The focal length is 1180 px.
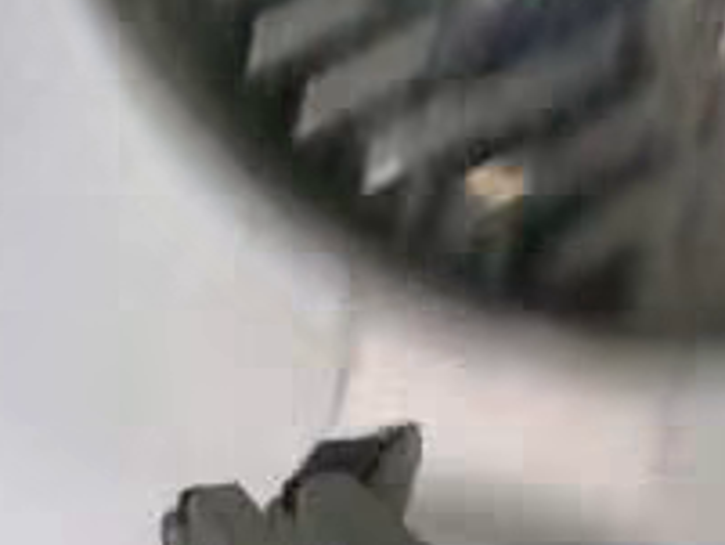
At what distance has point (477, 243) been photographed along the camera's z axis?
13.43 inches

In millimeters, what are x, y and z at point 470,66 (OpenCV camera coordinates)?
(32, -60, 344)

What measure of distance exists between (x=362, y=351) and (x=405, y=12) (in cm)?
17.5

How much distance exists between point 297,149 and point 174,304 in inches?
6.30

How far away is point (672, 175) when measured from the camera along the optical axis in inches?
13.35

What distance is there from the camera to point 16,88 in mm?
492

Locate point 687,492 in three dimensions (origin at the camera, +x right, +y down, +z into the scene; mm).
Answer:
(134, 91, 478)

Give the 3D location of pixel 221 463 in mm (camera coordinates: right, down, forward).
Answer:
(-51, 73, 484)

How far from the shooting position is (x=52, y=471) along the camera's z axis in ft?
1.60

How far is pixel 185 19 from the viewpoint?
34.3 centimetres

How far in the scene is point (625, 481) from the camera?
47.9 cm

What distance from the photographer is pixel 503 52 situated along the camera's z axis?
344 mm

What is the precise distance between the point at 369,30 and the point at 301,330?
16.8cm

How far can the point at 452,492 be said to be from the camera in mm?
481

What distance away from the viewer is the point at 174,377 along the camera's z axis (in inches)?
19.09
